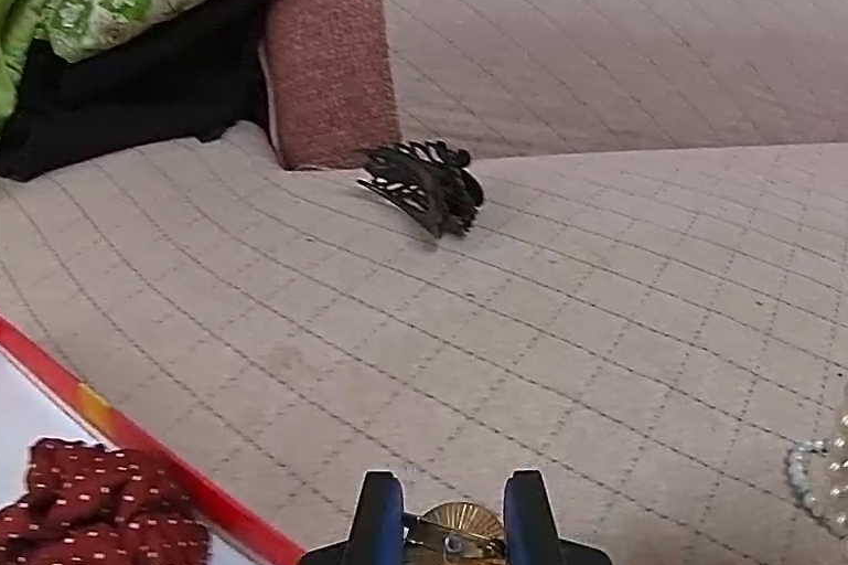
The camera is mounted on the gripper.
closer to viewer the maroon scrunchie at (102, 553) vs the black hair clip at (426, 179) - The maroon scrunchie.
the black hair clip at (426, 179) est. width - 5.1 centimetres.
